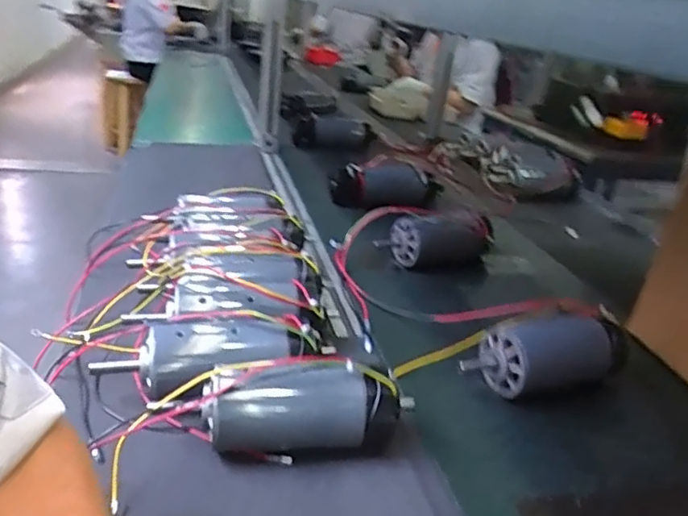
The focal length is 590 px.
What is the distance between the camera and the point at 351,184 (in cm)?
119.9

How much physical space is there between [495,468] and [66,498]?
389 mm

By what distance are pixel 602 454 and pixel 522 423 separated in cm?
8.1

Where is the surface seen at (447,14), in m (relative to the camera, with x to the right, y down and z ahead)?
(0.090, -0.212, 0.511)

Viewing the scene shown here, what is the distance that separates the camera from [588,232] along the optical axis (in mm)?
1197

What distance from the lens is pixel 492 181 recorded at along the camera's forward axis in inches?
56.97

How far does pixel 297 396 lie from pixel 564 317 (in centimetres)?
36.1

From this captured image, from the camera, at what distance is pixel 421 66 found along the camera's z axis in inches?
106.20

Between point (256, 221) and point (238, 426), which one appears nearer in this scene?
point (238, 426)

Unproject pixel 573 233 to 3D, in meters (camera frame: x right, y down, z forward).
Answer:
(0.457, -0.049, 1.171)

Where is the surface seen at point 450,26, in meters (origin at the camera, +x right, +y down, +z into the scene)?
(0.095, -0.206, 0.521)

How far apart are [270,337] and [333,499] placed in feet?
0.54

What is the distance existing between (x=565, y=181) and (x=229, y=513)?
4.098ft

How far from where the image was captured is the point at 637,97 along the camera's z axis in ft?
5.03

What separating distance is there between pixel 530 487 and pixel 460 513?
0.305 feet

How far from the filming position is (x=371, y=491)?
1.660 feet

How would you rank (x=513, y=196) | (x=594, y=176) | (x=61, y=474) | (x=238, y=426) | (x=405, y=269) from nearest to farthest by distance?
(x=61, y=474) < (x=238, y=426) < (x=405, y=269) < (x=513, y=196) < (x=594, y=176)

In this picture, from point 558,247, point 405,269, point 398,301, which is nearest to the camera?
point 398,301

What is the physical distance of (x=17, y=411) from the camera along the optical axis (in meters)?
0.31

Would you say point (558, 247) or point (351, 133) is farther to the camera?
point (351, 133)

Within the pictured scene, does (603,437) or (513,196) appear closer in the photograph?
(603,437)

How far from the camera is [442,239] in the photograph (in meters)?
1.01

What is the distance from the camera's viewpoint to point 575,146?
158.9cm
